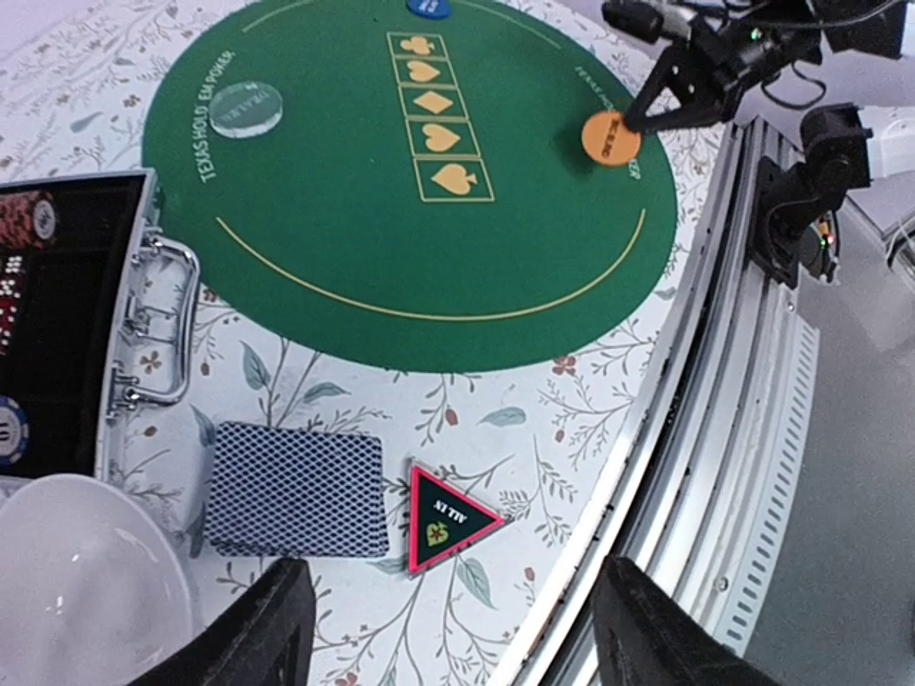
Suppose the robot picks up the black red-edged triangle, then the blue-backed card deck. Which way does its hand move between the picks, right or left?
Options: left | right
left
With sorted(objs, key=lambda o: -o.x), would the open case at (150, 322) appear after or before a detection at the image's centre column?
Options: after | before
after
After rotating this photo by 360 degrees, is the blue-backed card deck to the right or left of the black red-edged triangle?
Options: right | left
left
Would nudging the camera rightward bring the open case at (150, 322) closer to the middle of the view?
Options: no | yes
no
